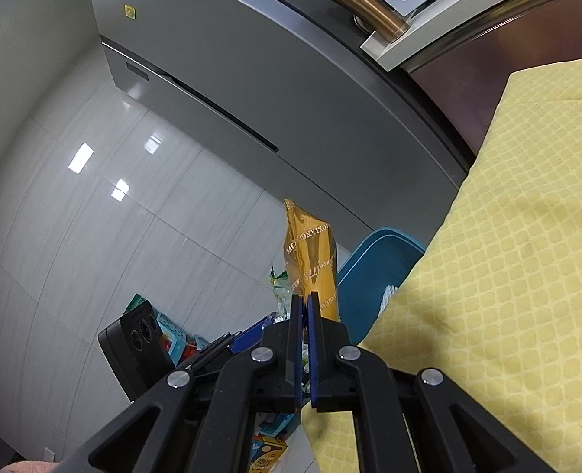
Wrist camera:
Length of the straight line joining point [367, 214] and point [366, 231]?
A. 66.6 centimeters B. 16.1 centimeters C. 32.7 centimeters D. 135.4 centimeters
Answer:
B
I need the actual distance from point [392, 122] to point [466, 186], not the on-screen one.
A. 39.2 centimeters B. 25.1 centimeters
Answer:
A
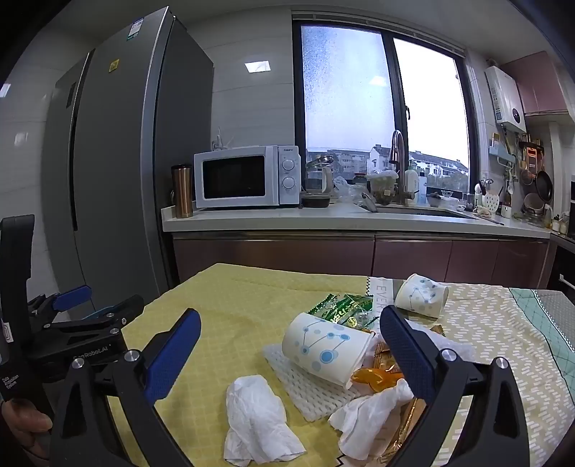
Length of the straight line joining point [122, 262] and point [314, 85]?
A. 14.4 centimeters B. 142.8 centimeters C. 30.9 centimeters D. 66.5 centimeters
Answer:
B
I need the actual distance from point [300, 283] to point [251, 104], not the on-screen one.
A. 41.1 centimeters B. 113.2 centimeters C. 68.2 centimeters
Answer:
B
